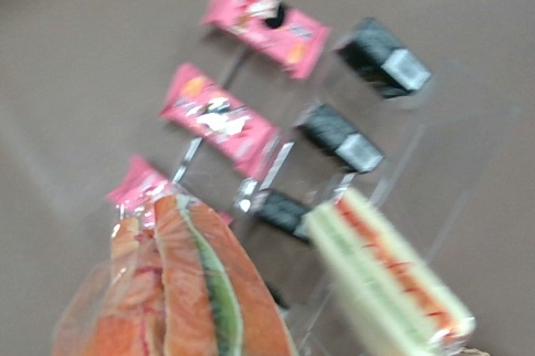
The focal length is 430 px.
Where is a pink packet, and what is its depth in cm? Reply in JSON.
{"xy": [243, 9], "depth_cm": 41.6}
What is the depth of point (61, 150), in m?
0.485
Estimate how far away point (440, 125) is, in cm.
51.2
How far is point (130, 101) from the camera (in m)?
0.484
